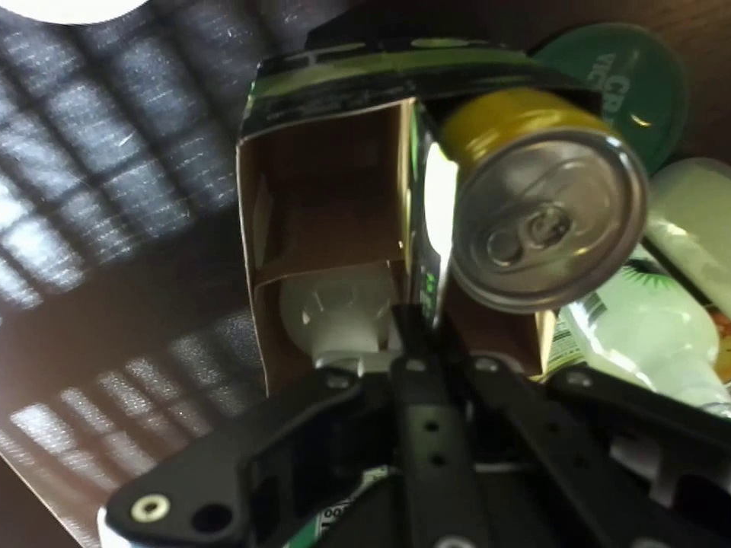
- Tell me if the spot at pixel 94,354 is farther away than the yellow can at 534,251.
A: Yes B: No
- A
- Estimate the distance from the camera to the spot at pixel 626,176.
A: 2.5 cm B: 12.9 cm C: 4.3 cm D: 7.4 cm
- B
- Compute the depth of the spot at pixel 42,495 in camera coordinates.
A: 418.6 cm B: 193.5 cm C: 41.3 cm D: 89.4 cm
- C
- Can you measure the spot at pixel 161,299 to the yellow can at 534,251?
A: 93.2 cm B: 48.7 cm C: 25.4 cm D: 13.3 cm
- C
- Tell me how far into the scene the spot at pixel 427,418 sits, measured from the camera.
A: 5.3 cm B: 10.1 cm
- B
